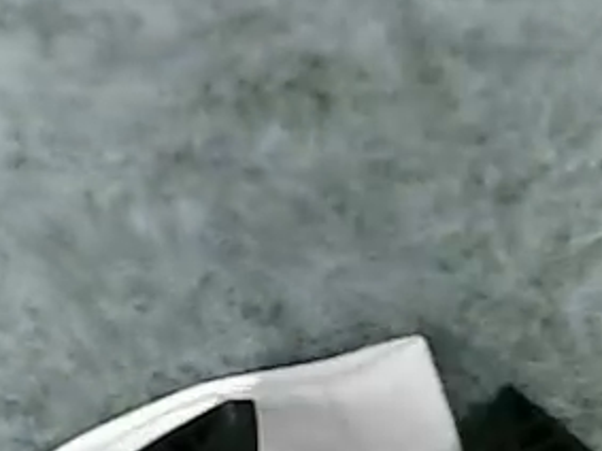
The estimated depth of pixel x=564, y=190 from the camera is 10.3 cm.
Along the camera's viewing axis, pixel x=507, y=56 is 9.6 cm out.
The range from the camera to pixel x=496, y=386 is 11.8 cm.
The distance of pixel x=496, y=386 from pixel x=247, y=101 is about 4.7 cm.
